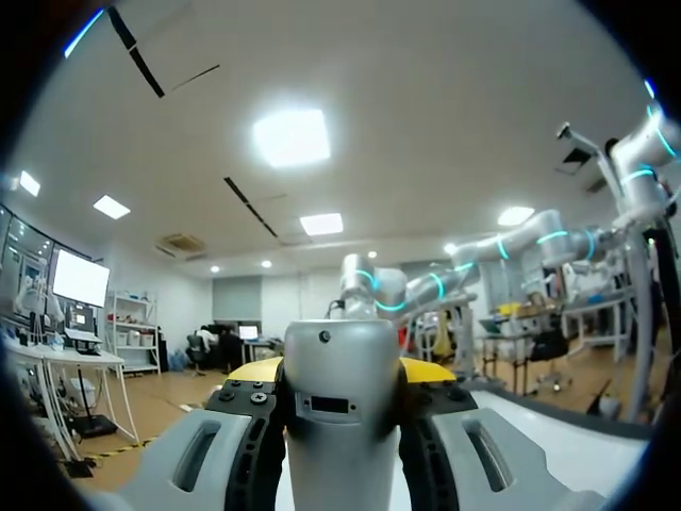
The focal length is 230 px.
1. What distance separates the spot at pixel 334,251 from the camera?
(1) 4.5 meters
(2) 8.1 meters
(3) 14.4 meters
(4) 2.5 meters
1
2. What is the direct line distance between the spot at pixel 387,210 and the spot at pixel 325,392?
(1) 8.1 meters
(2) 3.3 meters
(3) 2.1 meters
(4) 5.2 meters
2
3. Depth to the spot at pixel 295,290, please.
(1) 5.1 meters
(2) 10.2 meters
1
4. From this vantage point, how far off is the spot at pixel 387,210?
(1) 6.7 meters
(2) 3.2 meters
2
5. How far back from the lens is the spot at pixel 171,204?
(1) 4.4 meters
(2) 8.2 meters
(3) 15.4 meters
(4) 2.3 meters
4
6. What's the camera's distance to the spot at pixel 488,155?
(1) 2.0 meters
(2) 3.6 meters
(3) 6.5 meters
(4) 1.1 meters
1
